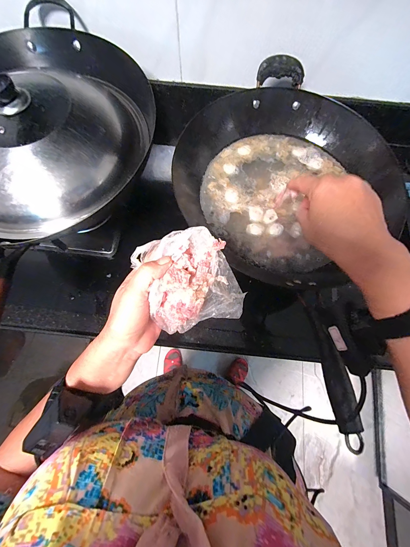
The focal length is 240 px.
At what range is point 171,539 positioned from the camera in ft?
0.52

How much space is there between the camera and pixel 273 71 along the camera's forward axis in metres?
0.45

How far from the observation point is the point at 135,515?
17.3 cm

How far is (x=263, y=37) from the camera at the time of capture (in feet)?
1.54

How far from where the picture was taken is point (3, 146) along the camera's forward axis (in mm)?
341

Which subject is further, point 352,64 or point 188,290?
point 352,64

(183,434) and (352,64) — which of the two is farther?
(352,64)

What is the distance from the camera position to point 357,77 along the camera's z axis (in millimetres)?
509

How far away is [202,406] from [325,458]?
48.27 inches

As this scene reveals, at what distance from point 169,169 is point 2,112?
0.999ft

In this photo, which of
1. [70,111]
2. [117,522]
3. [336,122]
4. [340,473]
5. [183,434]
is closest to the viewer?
[117,522]

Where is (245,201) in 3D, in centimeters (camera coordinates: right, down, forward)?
(7.6, -13.8, 45.0)

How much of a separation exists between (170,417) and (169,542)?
152 millimetres

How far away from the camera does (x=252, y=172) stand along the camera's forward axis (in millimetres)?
473

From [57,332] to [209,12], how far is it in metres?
0.69

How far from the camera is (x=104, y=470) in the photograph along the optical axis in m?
0.19

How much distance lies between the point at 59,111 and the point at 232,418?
0.51 m

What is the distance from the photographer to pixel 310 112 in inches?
18.58

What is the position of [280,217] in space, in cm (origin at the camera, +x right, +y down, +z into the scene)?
(14.2, -10.6, 44.4)

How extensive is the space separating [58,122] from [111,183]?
106mm

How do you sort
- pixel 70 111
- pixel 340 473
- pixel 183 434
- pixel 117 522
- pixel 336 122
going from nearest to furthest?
pixel 117 522 → pixel 183 434 → pixel 70 111 → pixel 336 122 → pixel 340 473

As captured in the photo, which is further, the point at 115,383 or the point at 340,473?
the point at 340,473

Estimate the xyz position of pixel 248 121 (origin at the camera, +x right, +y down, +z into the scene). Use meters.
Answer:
(0.090, -0.312, 0.483)
